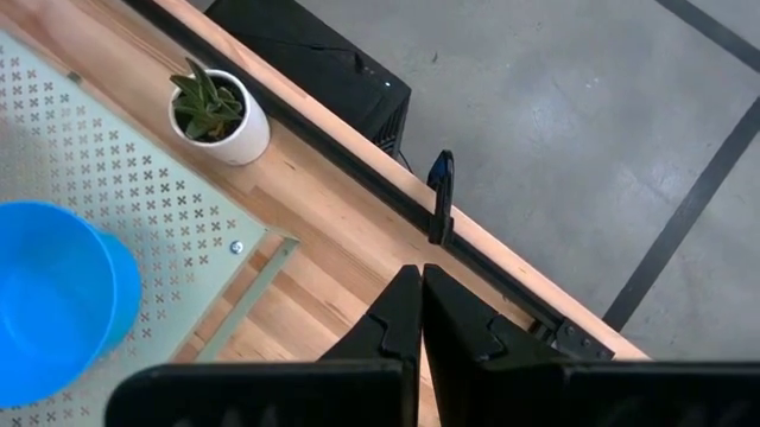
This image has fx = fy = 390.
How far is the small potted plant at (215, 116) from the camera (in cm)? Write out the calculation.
True span ≈ 7.2 cm
Endpoints: (198, 147), (237, 80)
Apparent span = √((237 − 198)² + (147 − 80)²) = 78 px
Depth = focal length × true span / apparent span = 390 × 7.2 / 78 = 36.0 cm
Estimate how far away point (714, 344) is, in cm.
121.5
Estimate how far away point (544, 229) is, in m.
1.265
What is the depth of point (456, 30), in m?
1.331
